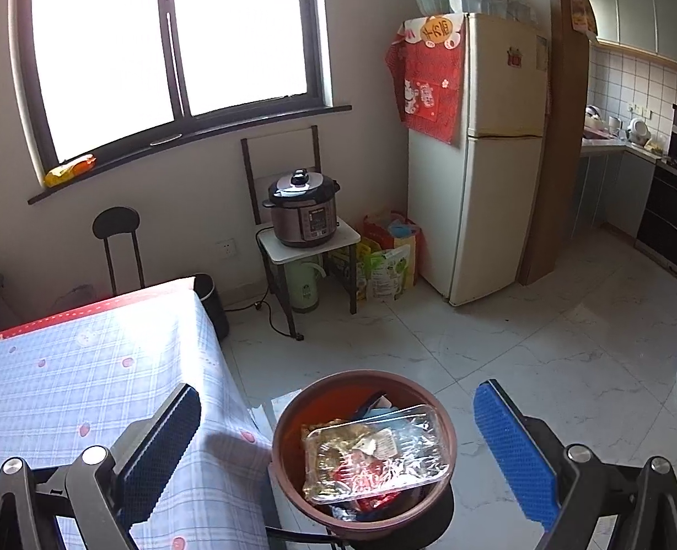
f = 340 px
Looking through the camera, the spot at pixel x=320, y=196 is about 50 in away.
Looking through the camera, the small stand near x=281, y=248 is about 55 in away.
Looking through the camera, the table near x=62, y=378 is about 19 in away.
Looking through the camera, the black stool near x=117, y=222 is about 45 in away.
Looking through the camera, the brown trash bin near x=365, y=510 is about 14 in away.
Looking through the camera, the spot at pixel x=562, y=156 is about 53 in away.
